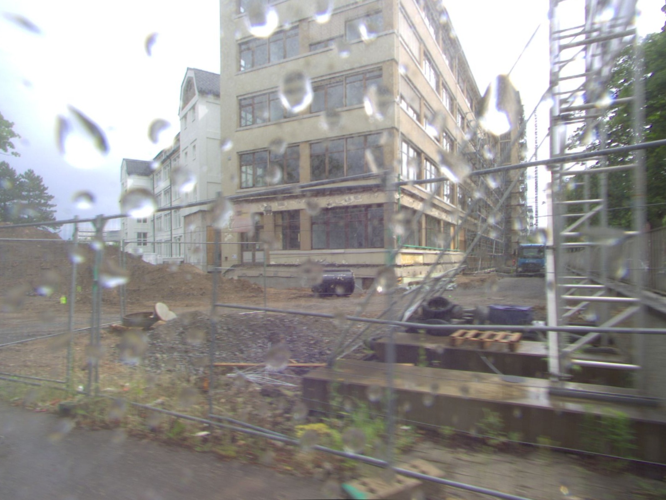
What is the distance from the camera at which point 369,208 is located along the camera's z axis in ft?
81.3

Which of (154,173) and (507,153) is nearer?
(507,153)

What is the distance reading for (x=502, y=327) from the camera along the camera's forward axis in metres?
6.87

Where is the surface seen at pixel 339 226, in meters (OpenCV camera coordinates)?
(0.50, -1.72, 30.78)

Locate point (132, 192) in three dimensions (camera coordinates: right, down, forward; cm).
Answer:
(-3754, -1040, 7782)

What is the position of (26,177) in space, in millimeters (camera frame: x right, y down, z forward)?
(-53874, -12210, 73423)

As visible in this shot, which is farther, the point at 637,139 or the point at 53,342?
the point at 53,342

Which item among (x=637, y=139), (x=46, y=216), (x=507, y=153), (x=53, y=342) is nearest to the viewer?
(x=637, y=139)

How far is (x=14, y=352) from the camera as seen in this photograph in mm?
7107

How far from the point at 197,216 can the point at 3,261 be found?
918 inches

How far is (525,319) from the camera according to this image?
6671 millimetres

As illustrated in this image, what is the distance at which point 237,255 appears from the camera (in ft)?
95.7

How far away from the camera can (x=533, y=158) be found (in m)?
7.09

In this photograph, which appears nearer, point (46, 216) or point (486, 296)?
point (486, 296)

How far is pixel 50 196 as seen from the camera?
73.8 metres

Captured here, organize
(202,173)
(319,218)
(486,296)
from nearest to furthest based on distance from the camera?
(486,296) → (319,218) → (202,173)

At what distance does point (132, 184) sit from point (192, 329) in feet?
261

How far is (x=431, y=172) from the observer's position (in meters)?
31.9

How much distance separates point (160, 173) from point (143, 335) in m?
72.8

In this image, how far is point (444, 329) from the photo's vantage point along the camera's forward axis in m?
6.02

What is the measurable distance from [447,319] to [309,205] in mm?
20758

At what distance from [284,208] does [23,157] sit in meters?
14.0

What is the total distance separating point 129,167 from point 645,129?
284 ft
